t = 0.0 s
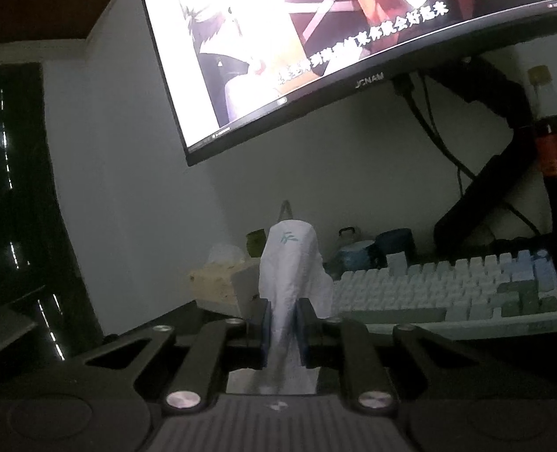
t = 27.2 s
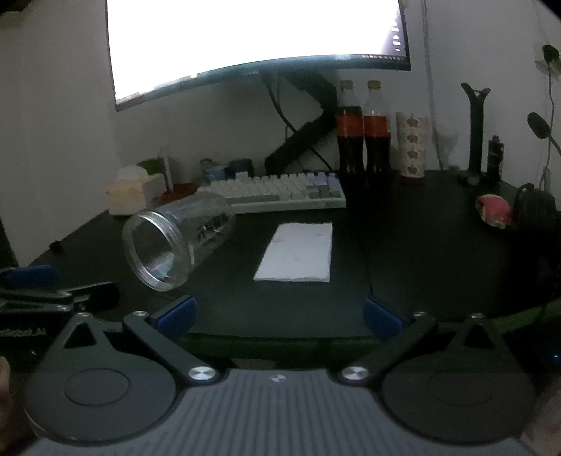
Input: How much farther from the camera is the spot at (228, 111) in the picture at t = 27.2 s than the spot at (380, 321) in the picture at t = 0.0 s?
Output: 15.1 inches
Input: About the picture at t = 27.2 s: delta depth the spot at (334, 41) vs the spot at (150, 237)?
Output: about 2.5 inches
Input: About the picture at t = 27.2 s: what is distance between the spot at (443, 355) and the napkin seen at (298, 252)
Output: about 11.2 inches
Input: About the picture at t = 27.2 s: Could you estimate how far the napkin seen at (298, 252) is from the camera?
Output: about 13.3 inches
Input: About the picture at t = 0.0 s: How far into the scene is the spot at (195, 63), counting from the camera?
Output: about 16.9 inches
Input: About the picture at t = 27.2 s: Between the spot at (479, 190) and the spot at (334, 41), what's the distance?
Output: about 18.1 inches
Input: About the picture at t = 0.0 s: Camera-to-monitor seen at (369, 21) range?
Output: about 10.9 inches
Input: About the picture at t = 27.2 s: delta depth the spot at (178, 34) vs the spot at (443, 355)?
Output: about 12.7 inches
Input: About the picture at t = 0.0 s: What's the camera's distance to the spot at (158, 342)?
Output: about 3.0 inches
